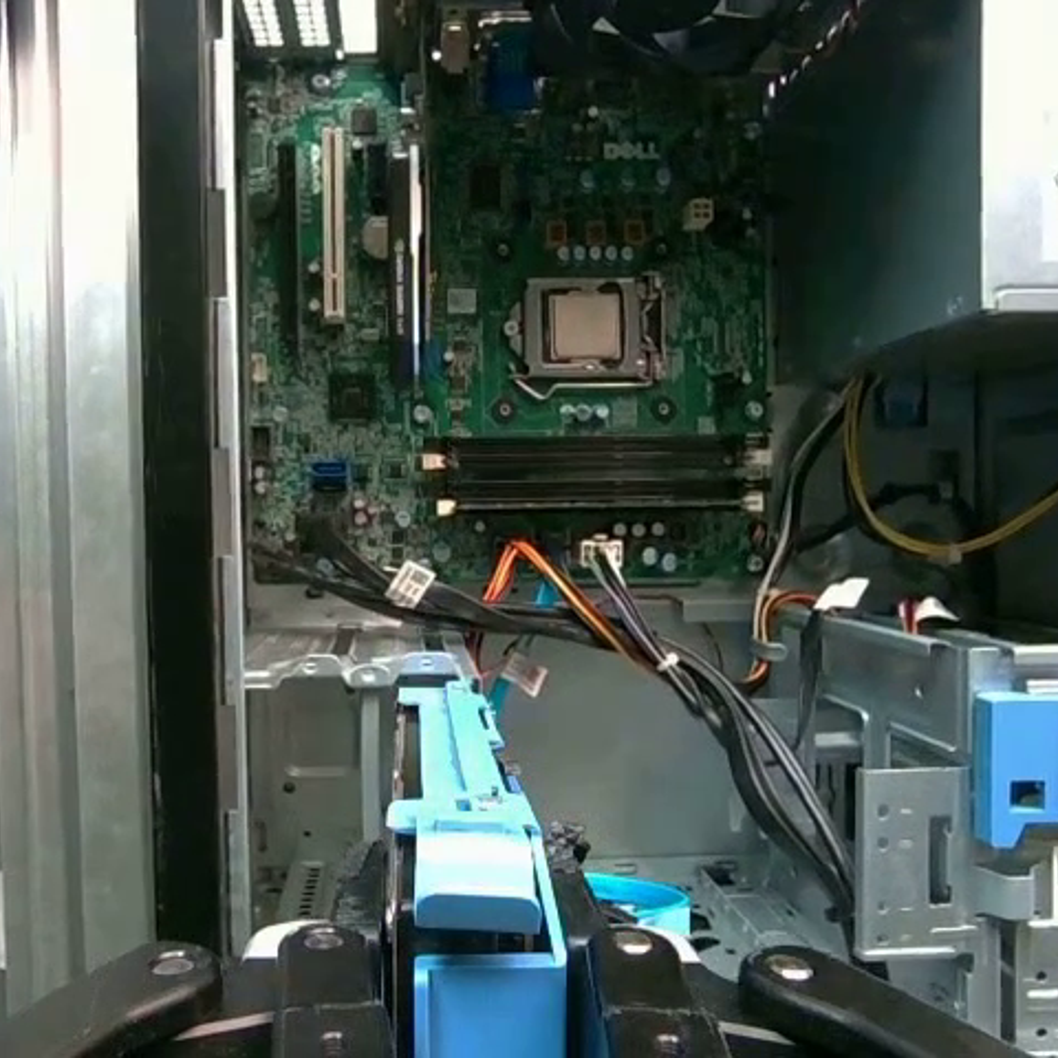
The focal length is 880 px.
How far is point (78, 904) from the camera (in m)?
0.429
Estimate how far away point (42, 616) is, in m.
0.423
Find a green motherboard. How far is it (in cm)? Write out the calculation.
Pixel: (580, 199)
Edge pixels: (504, 76), (504, 536)
Size in the image = 536 − 76 = 460 px
Real size ≈ 21.0 cm
Distance from the camera = focal length × real size / size in the image = 880 × 21.0 / 460 = 40.2 cm
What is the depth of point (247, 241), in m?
0.405
